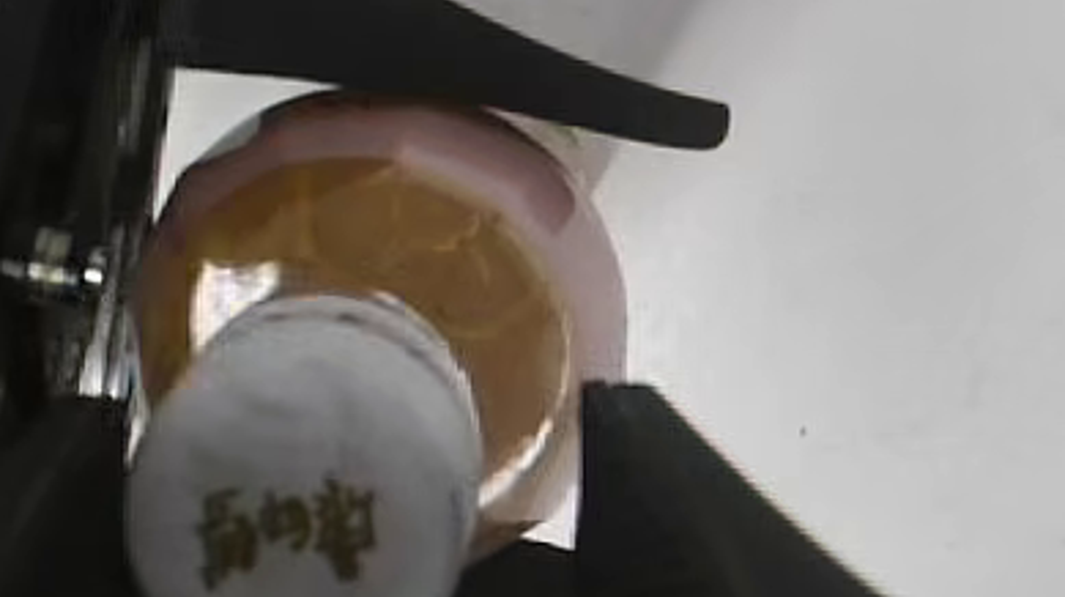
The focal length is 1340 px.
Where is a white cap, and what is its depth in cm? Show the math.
Location: (310, 464)
Edge pixels: (134, 470), (476, 513)
Size in the image = √((476 − 134)² + (513 − 470)²) = 345 px
Physical size ≈ 2.8 cm
Depth = focal length × physical size ÷ size in the image = 1340 × 2.8 ÷ 345 = 10.9 cm
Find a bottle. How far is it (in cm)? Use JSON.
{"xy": [316, 529], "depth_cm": 10.8}
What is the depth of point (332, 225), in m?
0.148
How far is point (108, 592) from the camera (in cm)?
10.9
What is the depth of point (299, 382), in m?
0.108
